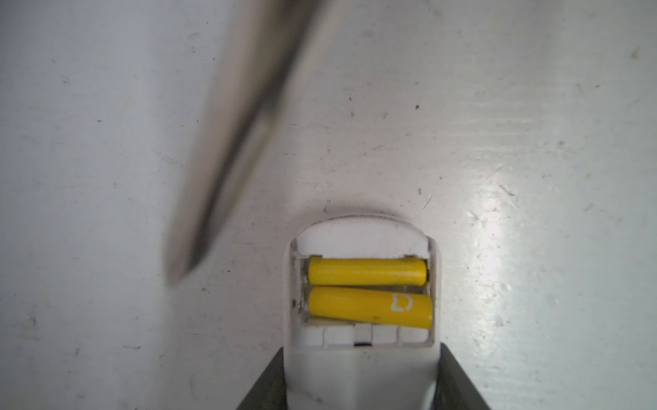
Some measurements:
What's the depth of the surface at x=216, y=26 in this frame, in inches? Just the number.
4.3
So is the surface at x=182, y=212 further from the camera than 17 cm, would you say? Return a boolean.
false
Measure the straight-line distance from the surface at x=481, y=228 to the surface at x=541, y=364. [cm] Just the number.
5.7
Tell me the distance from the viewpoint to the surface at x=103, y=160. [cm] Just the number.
11.9
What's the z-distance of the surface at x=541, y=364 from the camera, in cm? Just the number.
8.0
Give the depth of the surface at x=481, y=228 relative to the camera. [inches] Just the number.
3.4
